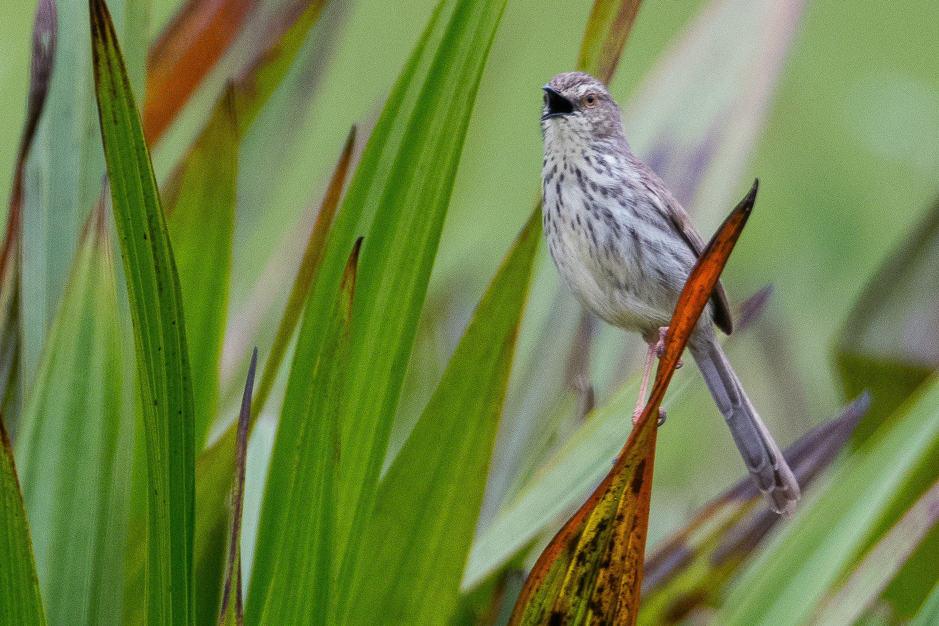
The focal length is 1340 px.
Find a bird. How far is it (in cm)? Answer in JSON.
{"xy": [638, 255], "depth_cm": 32.9}
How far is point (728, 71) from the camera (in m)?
0.343
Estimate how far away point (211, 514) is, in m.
0.292
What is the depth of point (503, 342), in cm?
27.3
